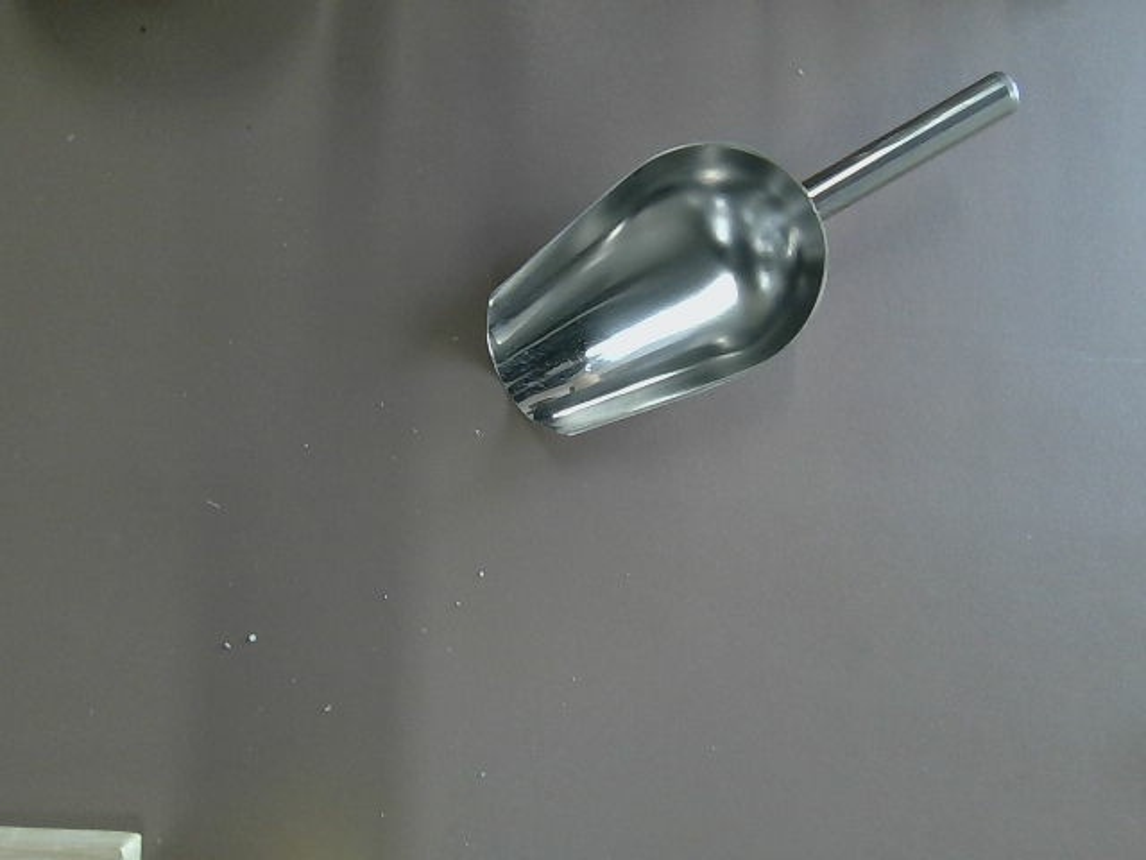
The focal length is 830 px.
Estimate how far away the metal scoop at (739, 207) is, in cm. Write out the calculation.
Actual span ~ 8.4 cm
Edges: (695, 145), (812, 309)
Span in pixels = sqrt((812 - 695)**2 + (309 - 145)**2) = 201 px
Distance from the camera = focal length * actual span / span in pixels = 830 * 8.4 / 201 = 34.7 cm
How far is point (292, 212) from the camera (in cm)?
37.0
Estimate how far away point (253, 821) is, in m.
0.355
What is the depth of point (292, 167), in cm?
37.1
